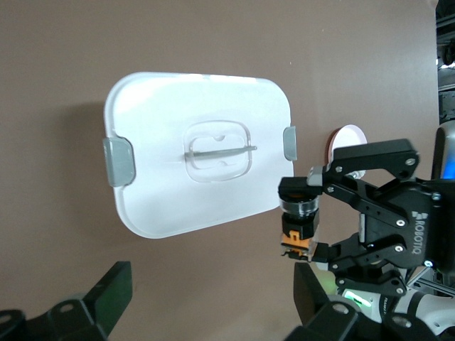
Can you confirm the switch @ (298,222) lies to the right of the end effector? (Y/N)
Y

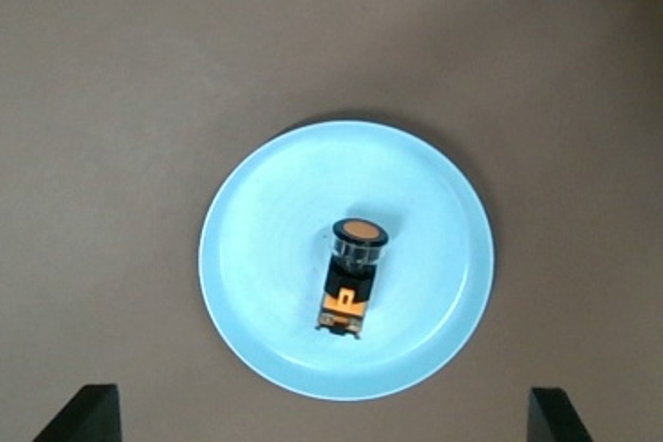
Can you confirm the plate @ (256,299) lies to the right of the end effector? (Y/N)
N

